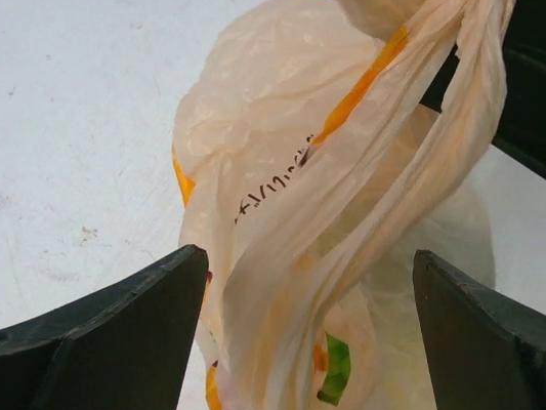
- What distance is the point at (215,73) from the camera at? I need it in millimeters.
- The point at (215,73) sits about 258 millimeters away.
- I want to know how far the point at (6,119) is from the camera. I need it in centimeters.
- It's 43 centimeters away.
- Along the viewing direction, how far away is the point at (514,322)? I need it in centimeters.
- Maybe 8 centimeters.
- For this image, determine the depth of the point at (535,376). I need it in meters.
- I'd say 0.06 meters.
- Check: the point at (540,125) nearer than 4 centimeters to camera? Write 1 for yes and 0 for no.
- 0
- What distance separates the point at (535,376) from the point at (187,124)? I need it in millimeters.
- Estimated: 229 millimeters.
